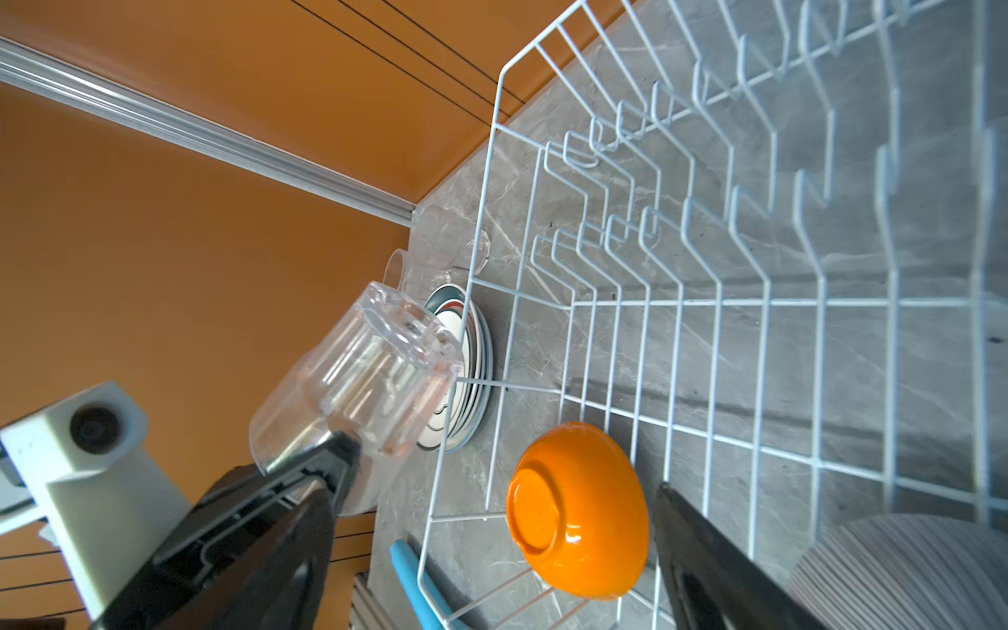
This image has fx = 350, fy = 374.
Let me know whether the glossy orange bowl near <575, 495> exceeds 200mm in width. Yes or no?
No
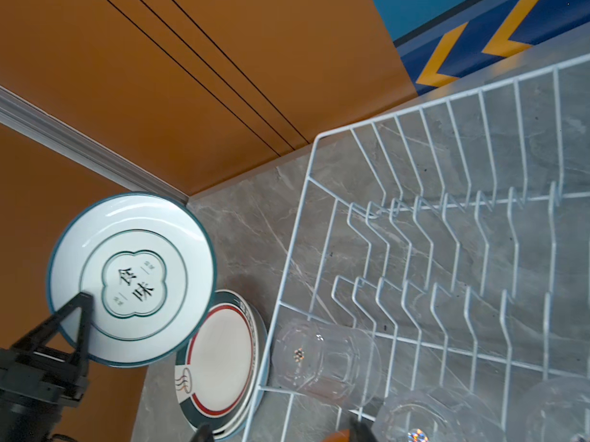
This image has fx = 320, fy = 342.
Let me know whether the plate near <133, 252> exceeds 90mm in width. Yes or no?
Yes
